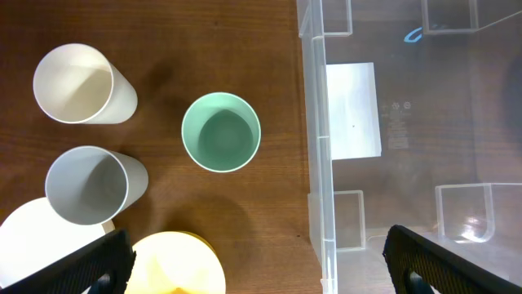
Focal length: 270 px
<question>Dragging a cursor across the photo from the right edge to the left edge, which would it pass first, the white cup at pixel column 84, row 92 or the green cup at pixel column 220, row 126?</question>
<answer>The green cup.</answer>
<question>To touch the green cup at pixel column 220, row 126 and then the white cup at pixel column 84, row 92, should the gripper travel to the right or left?</question>
<answer>Left.</answer>
